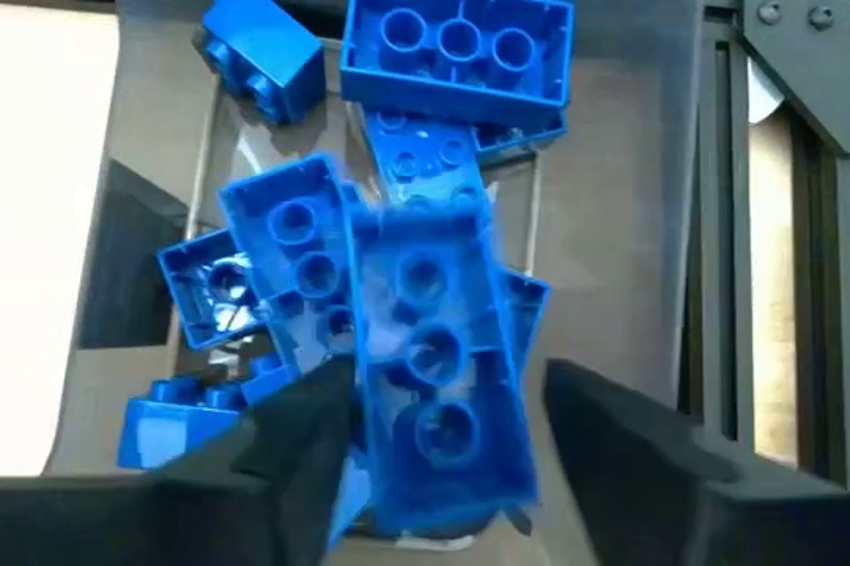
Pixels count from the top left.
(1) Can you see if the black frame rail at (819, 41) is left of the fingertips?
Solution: no
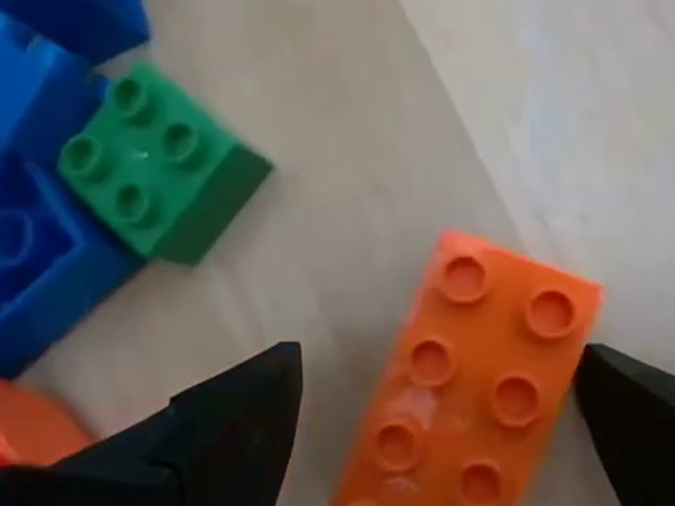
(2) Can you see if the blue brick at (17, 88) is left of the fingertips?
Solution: yes
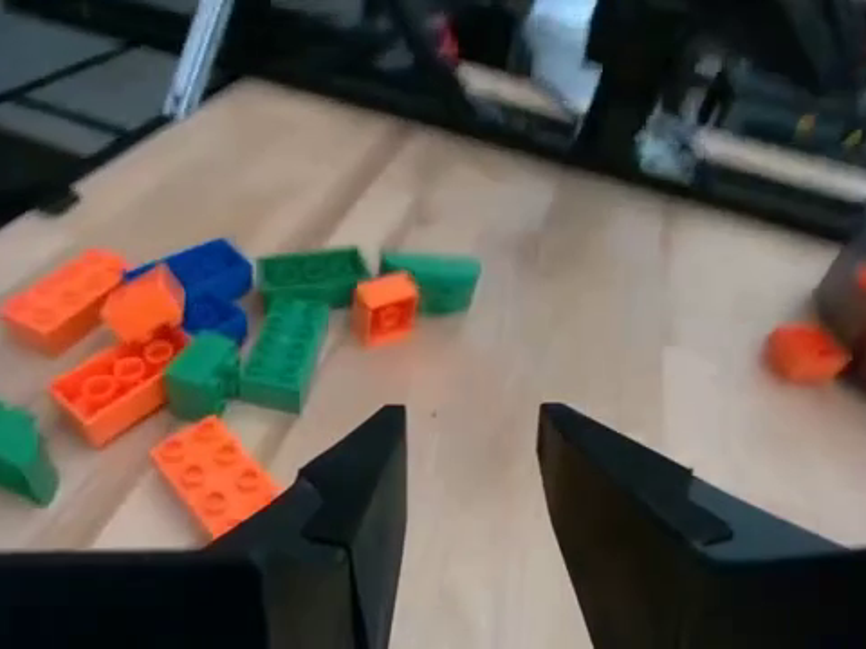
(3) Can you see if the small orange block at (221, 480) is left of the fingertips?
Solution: yes
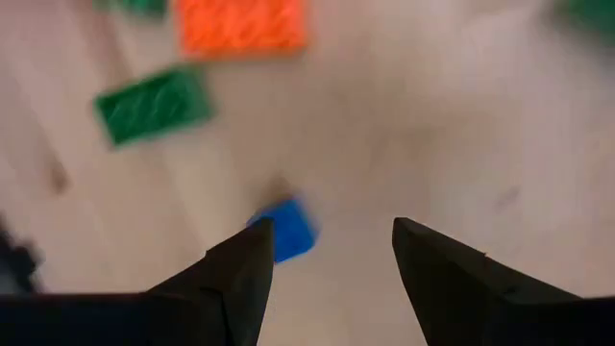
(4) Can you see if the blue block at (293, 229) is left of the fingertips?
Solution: yes
